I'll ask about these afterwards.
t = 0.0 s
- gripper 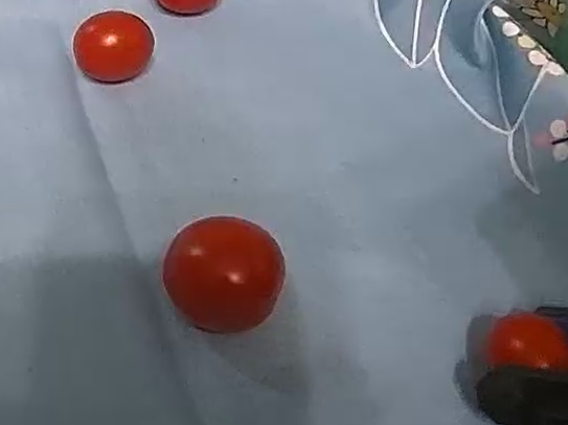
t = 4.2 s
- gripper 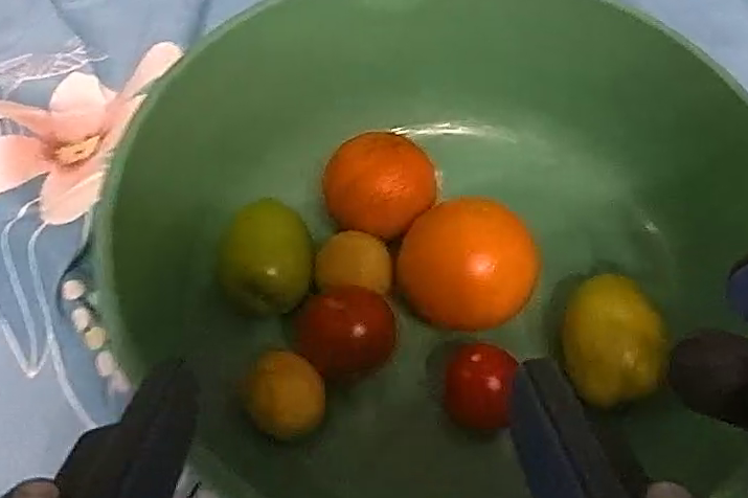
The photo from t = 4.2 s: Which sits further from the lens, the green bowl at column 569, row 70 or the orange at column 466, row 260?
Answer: The green bowl.
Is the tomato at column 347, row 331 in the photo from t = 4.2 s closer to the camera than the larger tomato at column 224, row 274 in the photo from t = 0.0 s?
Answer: No.
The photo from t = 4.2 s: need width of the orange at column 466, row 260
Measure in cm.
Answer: Around 4.6 cm.
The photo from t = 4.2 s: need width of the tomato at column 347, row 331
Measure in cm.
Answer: Around 3.1 cm.
